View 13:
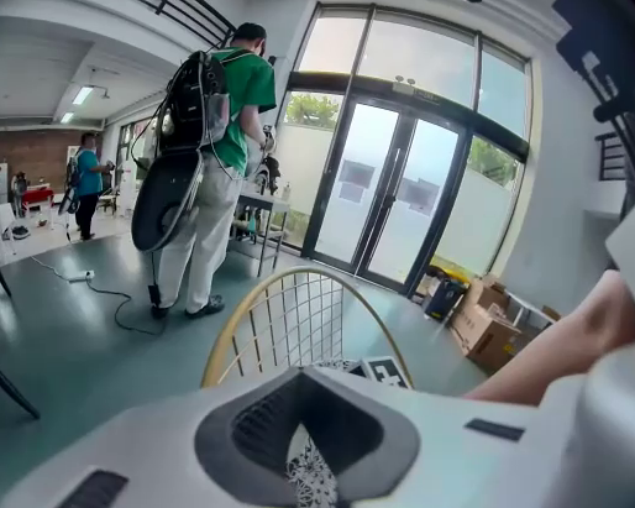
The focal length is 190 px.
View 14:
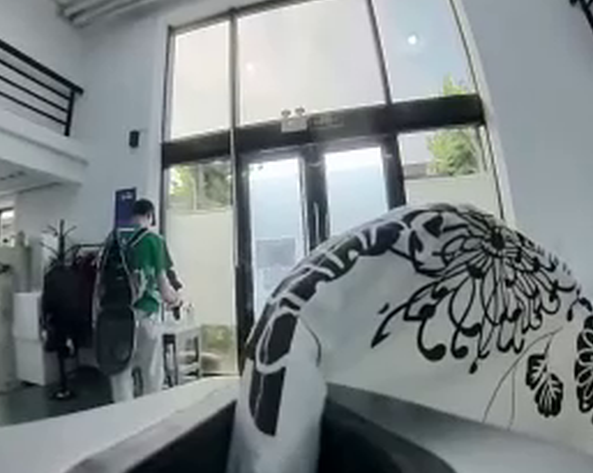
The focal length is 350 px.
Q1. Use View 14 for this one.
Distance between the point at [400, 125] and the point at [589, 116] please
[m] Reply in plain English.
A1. Looks like 1.84 m.

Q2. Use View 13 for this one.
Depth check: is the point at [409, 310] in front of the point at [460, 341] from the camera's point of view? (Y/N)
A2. N

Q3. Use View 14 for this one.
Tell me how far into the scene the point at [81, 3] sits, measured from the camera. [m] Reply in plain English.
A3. Around 3.44 m.

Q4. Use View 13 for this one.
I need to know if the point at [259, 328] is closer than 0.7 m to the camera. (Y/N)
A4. N

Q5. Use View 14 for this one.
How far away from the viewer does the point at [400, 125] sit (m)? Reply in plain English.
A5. Roughly 3.29 m from the viewpoint.

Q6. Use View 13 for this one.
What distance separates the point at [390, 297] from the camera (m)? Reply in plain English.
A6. That's 2.34 m.

